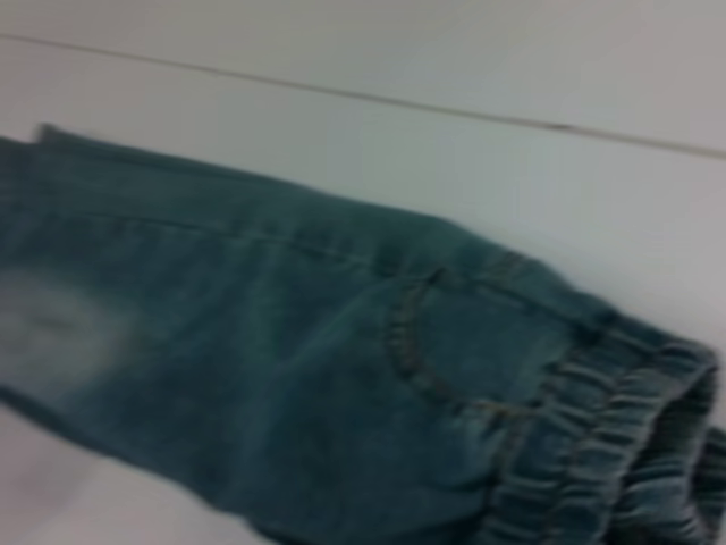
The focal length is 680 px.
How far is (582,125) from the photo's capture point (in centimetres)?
38.4

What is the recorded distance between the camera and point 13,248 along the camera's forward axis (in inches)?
18.61

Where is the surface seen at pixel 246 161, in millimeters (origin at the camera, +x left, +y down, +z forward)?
(83, -75, 460)

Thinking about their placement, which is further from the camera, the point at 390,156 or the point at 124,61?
the point at 124,61

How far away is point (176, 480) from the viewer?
33.5 centimetres

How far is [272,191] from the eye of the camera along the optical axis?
1.392ft

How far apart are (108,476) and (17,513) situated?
0.053m

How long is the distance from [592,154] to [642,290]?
8.8 centimetres

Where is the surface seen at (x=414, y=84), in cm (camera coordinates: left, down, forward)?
(-2.9, -12.4, 45.0)

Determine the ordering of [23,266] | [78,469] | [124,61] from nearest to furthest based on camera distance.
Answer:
[78,469], [23,266], [124,61]

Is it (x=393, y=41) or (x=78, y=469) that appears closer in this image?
(x=78, y=469)

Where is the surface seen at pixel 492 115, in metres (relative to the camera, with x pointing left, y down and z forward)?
(-0.073, -0.095, 0.410)

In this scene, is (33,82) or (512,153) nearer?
(512,153)

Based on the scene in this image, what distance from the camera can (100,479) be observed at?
35.0 centimetres

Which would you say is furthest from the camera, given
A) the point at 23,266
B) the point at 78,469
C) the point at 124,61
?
the point at 124,61

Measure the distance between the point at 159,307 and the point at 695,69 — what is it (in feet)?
1.075

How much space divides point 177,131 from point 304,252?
18.3cm

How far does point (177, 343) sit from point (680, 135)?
288 millimetres

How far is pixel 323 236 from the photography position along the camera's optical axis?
1.264 ft

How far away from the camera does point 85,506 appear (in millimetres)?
344

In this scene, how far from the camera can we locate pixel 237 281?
1.278ft

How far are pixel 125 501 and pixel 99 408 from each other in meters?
0.055

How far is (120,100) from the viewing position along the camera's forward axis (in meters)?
0.551
